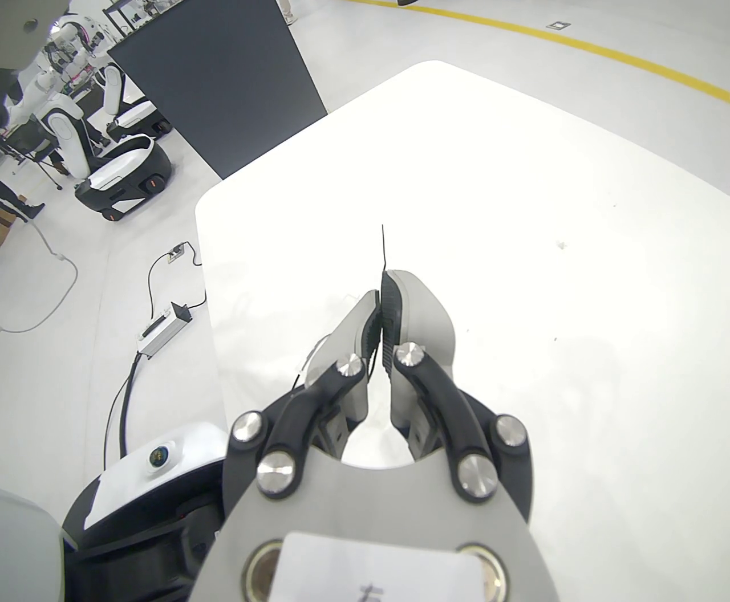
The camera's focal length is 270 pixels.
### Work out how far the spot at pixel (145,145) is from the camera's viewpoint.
211.7 centimeters.

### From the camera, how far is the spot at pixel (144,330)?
131.3 centimeters.

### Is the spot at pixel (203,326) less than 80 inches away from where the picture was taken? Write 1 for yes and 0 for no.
1

